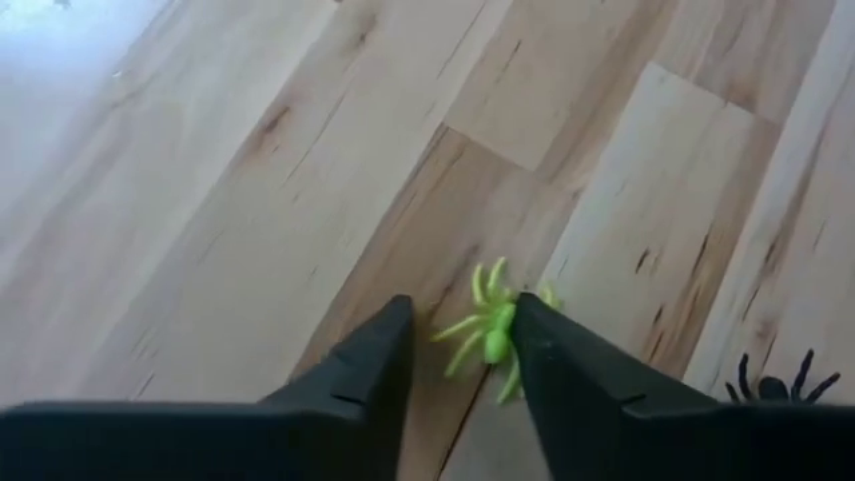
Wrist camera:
**what is distance of the yellow-green spider @ (488,328) to the camera
In inches, please. No need to be exact.**
The yellow-green spider @ (488,328) sits 4in from the camera.

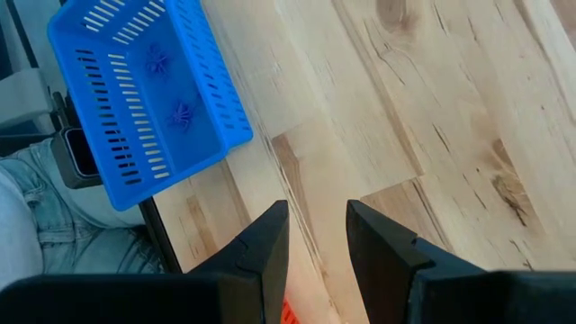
**what is distance of the blue basket @ (148,90) to the camera
In inches, please. No need to be exact.**
The blue basket @ (148,90) sits 10in from the camera.

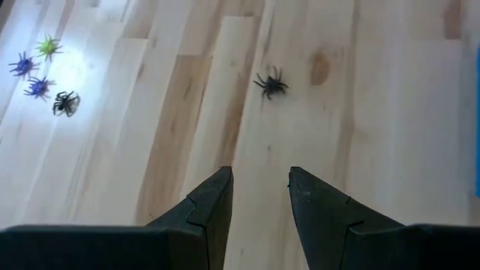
**what is distance of the lone black spider-like trinket @ (271,83) to the camera
In inches, please. No need to be exact.**
The lone black spider-like trinket @ (271,83) sits 9in from the camera.

